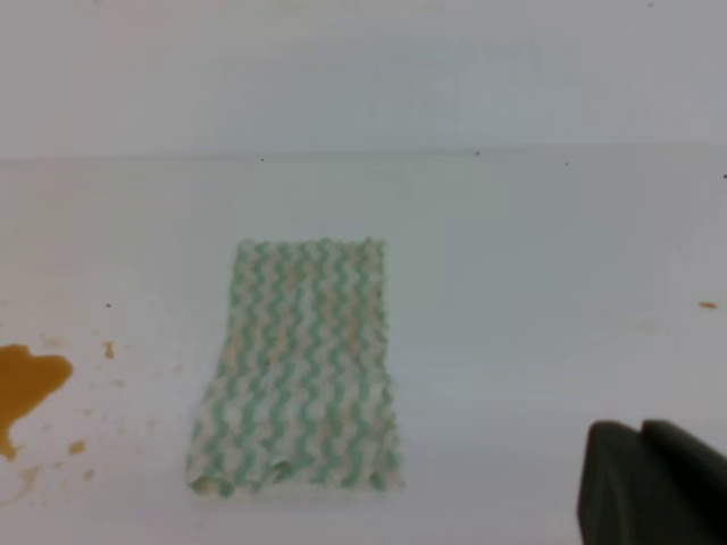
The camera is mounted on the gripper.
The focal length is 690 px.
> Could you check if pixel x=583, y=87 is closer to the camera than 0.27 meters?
No.
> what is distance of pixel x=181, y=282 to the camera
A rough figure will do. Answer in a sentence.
The scene depth at pixel x=181, y=282 is 0.47 meters.
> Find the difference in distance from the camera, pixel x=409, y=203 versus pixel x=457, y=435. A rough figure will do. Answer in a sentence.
The distance from the camera to pixel x=409, y=203 exceeds that to pixel x=457, y=435 by 0.19 meters.
